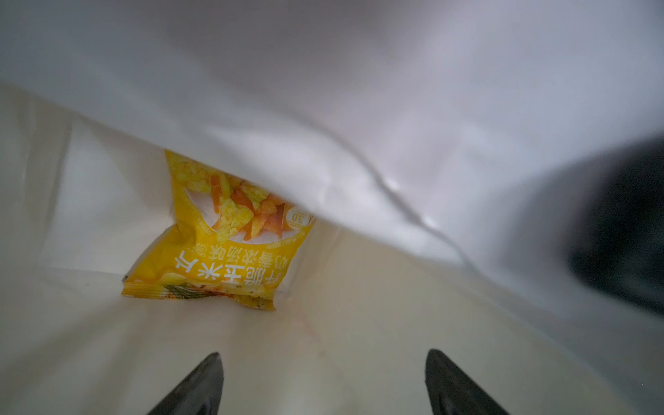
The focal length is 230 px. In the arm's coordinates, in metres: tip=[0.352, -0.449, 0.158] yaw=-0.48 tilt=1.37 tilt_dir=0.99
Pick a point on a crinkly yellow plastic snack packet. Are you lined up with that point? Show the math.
Crinkly yellow plastic snack packet: pixel (215, 251)
Where the gripper would land, going straight down: below the image
Offset right in the image ≈ -0.063 m
Offset up in the image ≈ 0.134 m
Image right, in the arm's axes = (cos(yaw), sin(yaw)) = (cos(-0.48), sin(-0.48)) = (0.887, -0.462)
Image up, in the arm's axes = (-sin(yaw), cos(yaw)) = (0.462, 0.887)
Move = offset right × image right + offset up × image up = -0.063 × (0.887, -0.462) + 0.134 × (0.462, 0.887) = (0.006, 0.148) m
Target = tip + move = (0.352, -0.449) + (0.006, 0.148) = (0.358, -0.301) m
Length of the move = √(0.006² + 0.148²) = 0.148 m
Lined up (within 0.02 m)? 0.148 ≥ 0.02, so no
